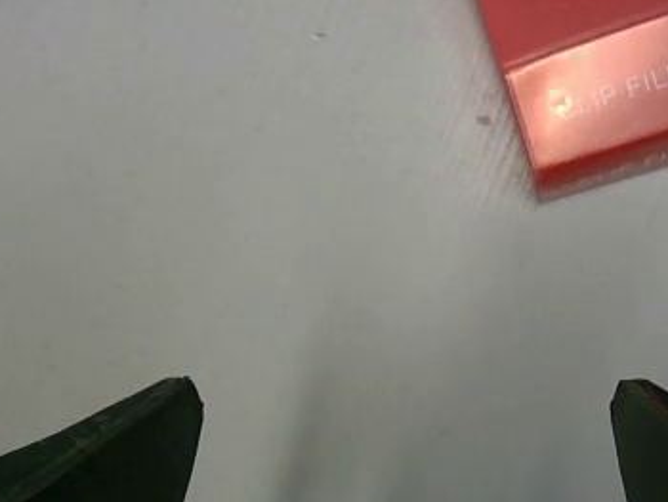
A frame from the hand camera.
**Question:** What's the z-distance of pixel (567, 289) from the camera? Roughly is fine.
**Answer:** Roughly 25 centimetres.

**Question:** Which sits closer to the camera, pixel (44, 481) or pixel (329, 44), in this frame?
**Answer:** Pixel (44, 481).

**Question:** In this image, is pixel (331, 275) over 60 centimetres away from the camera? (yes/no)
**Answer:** No.

